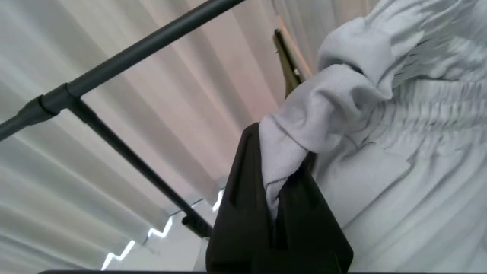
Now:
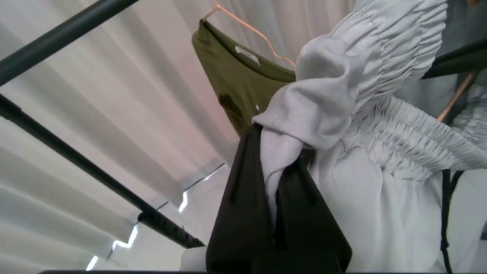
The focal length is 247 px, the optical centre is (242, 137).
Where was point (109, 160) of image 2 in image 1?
[155, 154]
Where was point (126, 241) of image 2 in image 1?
[161, 230]
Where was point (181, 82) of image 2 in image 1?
[229, 85]
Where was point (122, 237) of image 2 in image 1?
[158, 226]
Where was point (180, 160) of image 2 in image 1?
[220, 161]
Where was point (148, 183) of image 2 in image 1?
[188, 179]
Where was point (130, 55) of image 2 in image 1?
[184, 56]
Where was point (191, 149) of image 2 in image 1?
[231, 151]
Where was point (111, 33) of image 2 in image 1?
hidden
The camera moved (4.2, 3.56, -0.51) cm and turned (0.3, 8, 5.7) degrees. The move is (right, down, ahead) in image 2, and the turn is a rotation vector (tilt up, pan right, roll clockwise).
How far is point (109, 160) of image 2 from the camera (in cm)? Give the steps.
Same point in image 1: (155, 154)
Lens distortion: small
Without the rotation = (155, 154) rotated by (-0.3, -8, -5.7) degrees = (116, 167)
Disparity in x = 116 - 109 = 7 px, too small to triangulate
Depth by eye ≈ 117.9 cm
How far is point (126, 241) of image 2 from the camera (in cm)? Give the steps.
Same point in image 1: (161, 230)
Lens distortion: small
Without the rotation = (161, 230) rotated by (-0.3, -8, -5.7) degrees = (131, 247)
Disparity in y = 247 - 241 = 6 px, too small to triangulate
Depth by eye ≈ 150.9 cm
